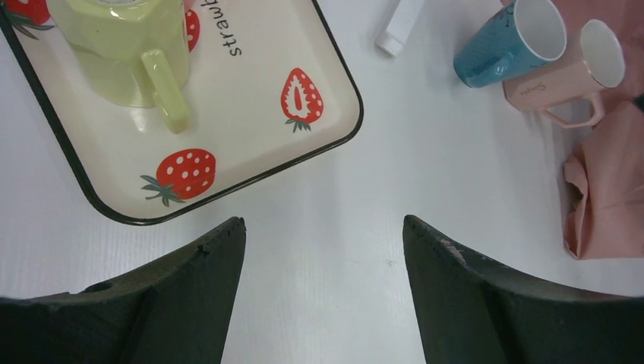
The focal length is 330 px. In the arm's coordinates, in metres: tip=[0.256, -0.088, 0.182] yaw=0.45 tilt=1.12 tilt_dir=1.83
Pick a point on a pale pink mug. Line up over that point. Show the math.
Pale pink mug: pixel (588, 70)
Spot straight below the gripper: (257, 238)
Gap right in the image ~ 0.339 m
Gap up in the image ~ 0.183 m
Image right, in the arm's axes = (cos(yaw), sin(yaw)) = (cos(0.45), sin(0.45)) = (0.900, 0.435)
Image up, in the arm's axes = (-sin(yaw), cos(yaw)) = (-0.435, 0.900)
Move = gap right * image right + gap up * image up = 0.339 * (0.900, 0.435) + 0.183 * (-0.435, 0.900) = (0.225, 0.312) m
Target = tip + move = (0.256, -0.088) + (0.225, 0.312) = (0.481, 0.224) m
Distance to move = sqrt(0.225**2 + 0.312**2) = 0.385 m
Lined up to begin with (within 0.02 m)? 0.385 >= 0.02, so no
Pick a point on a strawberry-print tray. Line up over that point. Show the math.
Strawberry-print tray: pixel (271, 94)
Spot straight below the gripper: (257, 238)
Gap right in the image ~ 0.007 m
Gap up in the image ~ 0.142 m
Image right, in the arm's axes = (cos(yaw), sin(yaw)) = (cos(0.45), sin(0.45)) = (0.900, 0.435)
Image up, in the arm's axes = (-sin(yaw), cos(yaw)) = (-0.435, 0.900)
Move = gap right * image right + gap up * image up = 0.007 * (0.900, 0.435) + 0.142 * (-0.435, 0.900) = (-0.055, 0.131) m
Target = tip + move = (0.256, -0.088) + (-0.055, 0.131) = (0.201, 0.043) m
Distance to move = sqrt((-0.055)**2 + 0.131**2) = 0.142 m
Lined up to begin with (within 0.02 m)? 0.142 >= 0.02, so no
